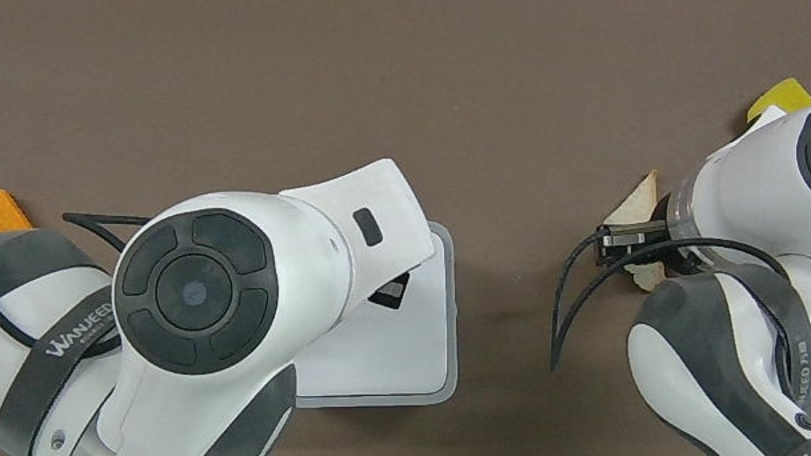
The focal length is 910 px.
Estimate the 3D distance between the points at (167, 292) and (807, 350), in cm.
36.6
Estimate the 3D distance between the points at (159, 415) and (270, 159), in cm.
50.4
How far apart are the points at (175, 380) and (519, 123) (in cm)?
57.3
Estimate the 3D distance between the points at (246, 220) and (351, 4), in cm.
55.7
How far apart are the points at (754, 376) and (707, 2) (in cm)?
50.9
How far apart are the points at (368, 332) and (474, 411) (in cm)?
17.1
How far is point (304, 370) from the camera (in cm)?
72.8
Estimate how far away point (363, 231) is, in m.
0.509
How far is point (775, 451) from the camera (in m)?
0.474
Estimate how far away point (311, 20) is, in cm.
88.5
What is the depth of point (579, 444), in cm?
84.3
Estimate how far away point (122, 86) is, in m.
0.881
